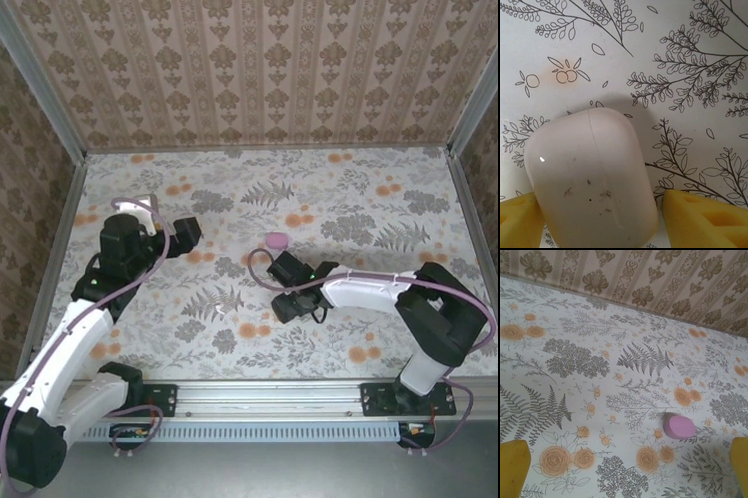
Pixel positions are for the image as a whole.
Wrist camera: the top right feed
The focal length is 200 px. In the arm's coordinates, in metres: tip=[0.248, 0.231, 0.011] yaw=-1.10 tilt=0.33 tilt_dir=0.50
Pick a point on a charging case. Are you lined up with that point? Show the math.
Charging case: pixel (590, 170)
Spot straight below the gripper: (604, 200)
Gap right in the picture ~ -0.006 m
Gap up in the picture ~ 0.020 m
Picture right, in the arm's axes = (cos(yaw), sin(yaw)) = (cos(-1.10), sin(-1.10)) = (0.454, -0.891)
Picture up, in the arm's axes = (-sin(yaw), cos(yaw)) = (0.891, 0.454)
Move = gap right * picture right + gap up * picture up = -0.006 * (0.454, -0.891) + 0.020 * (0.891, 0.454) = (0.015, 0.014) m
Goal = tip + move = (0.248, 0.231) + (0.015, 0.014) = (0.263, 0.245) m
Length of the move = sqrt(0.015**2 + 0.014**2) = 0.021 m
Lined up (within 0.02 m)? 0.021 >= 0.02, so no
